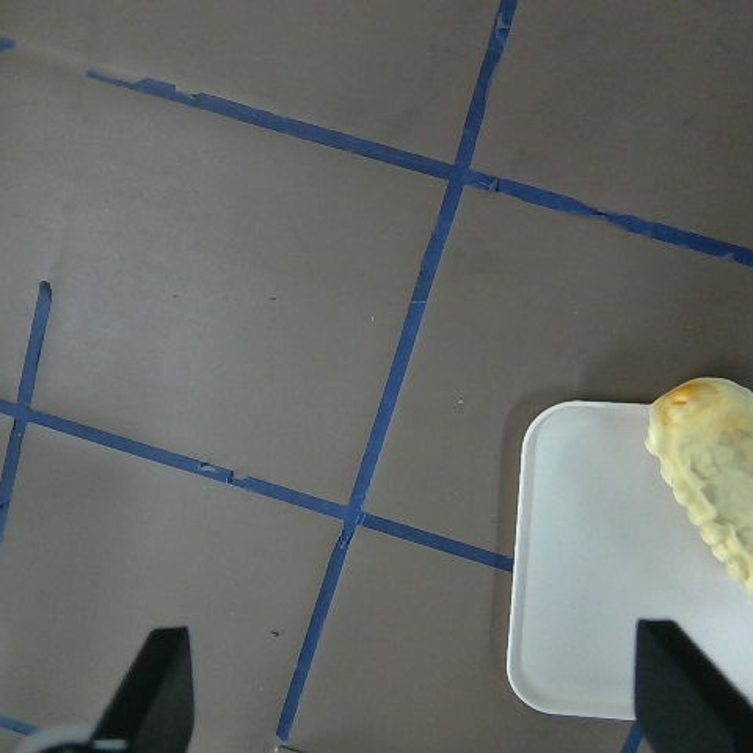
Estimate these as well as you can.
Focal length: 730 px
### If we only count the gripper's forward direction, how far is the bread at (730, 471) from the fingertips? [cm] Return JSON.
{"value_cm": 26.3}

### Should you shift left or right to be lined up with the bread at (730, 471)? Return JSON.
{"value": "right"}

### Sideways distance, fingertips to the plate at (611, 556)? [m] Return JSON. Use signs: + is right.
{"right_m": 0.158}

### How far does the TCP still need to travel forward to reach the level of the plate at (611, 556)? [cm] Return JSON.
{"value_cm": 32.0}

